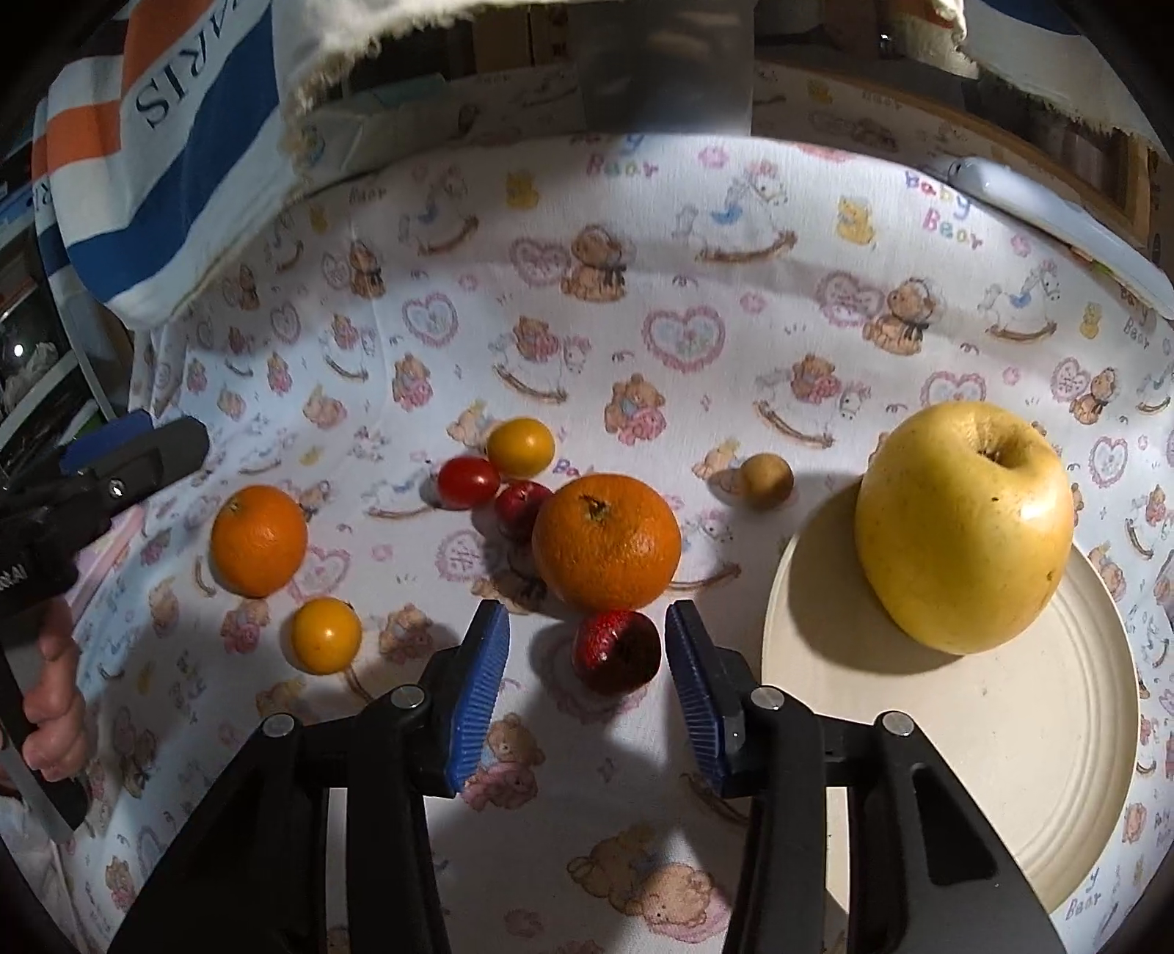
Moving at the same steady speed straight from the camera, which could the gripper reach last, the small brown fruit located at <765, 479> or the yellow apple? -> the small brown fruit
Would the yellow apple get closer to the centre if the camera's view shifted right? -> yes
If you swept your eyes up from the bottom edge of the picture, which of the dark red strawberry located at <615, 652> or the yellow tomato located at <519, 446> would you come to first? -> the dark red strawberry
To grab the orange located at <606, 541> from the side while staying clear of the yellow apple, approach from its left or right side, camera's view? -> left
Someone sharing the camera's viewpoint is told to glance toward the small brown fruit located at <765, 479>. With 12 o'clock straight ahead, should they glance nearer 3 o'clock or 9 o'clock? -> 3 o'clock
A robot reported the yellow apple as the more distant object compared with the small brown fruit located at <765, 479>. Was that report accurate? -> no
